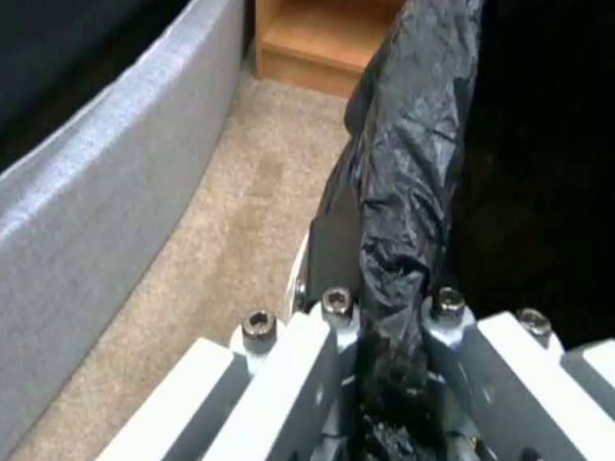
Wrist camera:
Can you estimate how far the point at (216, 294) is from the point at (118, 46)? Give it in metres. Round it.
Around 0.25 metres.

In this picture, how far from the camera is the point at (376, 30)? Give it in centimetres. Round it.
Maybe 86 centimetres.

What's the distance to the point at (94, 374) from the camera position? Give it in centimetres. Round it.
Close to 46 centimetres.

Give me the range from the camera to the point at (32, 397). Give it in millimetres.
The point at (32, 397) sits about 409 millimetres away.

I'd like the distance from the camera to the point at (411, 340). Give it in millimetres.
95 millimetres.

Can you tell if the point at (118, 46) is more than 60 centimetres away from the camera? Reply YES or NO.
NO

